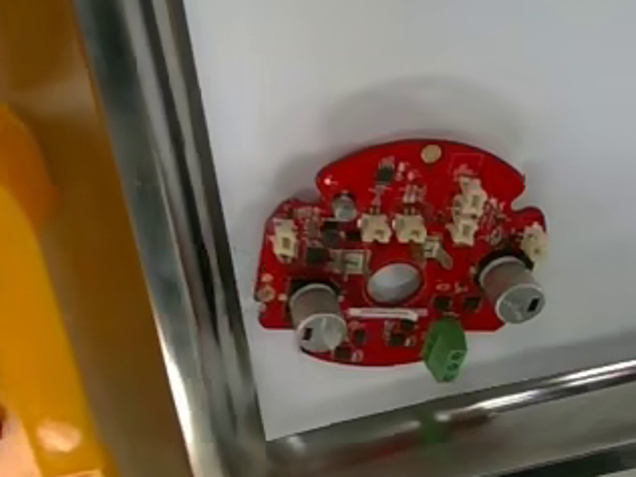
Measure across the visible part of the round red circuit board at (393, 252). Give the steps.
Physical size: about 8.9 cm
Edge pixels: (262, 252), (542, 252)
Size in pixels = 542 - 262 = 280 px
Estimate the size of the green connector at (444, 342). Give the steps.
Physical size: about 2.1 cm
Edge pixels: (444, 319), (444, 381)
Size in pixels = 381 - 319 = 62 px
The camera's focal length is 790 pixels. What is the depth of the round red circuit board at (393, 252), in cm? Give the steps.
Depth = focal length * physical size / size in pixels = 790 * 8.9 / 280 = 25.1 cm
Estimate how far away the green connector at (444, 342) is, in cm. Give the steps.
Depth = focal length * physical size / size in pixels = 790 * 2.1 / 62 = 26.8 cm
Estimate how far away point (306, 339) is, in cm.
24.6
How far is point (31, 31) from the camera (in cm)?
22.4
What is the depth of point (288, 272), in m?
0.25
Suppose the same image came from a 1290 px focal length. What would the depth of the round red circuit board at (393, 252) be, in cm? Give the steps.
Depth = focal length * physical size / size in pixels = 1290 * 8.9 / 280 = 41.0 cm
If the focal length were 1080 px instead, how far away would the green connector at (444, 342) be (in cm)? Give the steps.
Depth = focal length * physical size / size in pixels = 1080 * 2.1 / 62 = 36.6 cm
